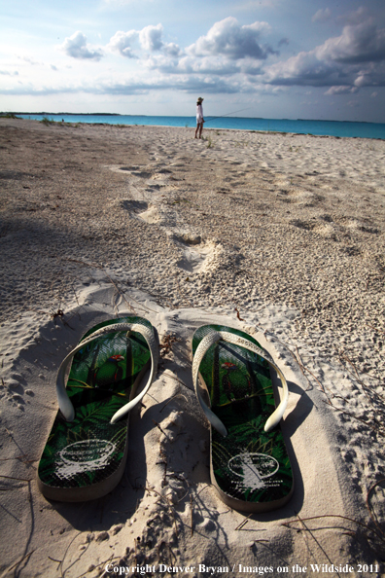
Q1. Please work out how wide the white rubber strap @ (245, 345) is. Tell me briefly.
A1. The white rubber strap @ (245, 345) is roughly 101 mm across.

Q2. How much jaw opening does the green flip flop @ (242, 418) require? Answer in a sentence.
A2. The physical width of the green flip flop @ (242, 418) comes out to 86 mm.

Q3. What's the spatial distance between the white rubber strap @ (245, 345) and the green flip flop @ (242, 418)? Answer in a sentence.
A3. In the real scene, the white rubber strap @ (245, 345) and the green flip flop @ (242, 418) are separated by 83 mm, point to point.

Q4. How far from the camera would you say the green flip flop @ (242, 418) is? Answer in a sentence.
A4. The distance between the lens and the green flip flop @ (242, 418) is 390 mm.

